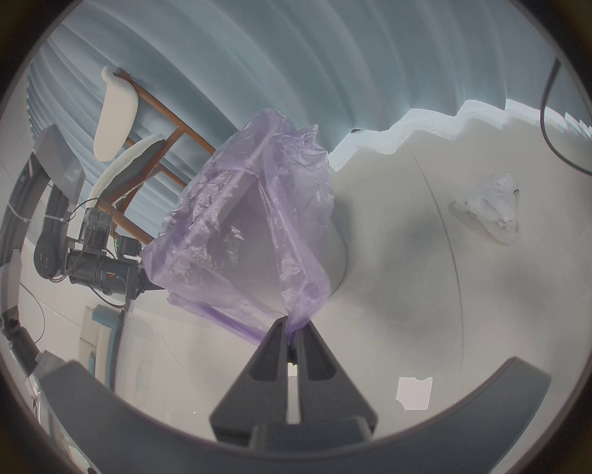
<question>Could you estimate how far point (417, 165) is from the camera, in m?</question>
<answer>The camera is 0.291 meters from point (417, 165).</answer>
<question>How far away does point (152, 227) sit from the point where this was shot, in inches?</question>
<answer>I'd say 47.6 inches.</answer>
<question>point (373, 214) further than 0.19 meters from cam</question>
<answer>Yes.</answer>
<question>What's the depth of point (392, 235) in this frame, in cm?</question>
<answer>About 25.8 centimeters.</answer>
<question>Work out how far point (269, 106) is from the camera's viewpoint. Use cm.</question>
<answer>42.5 centimeters from the camera.</answer>
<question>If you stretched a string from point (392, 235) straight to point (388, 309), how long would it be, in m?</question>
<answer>Around 0.127 meters, point to point.</answer>
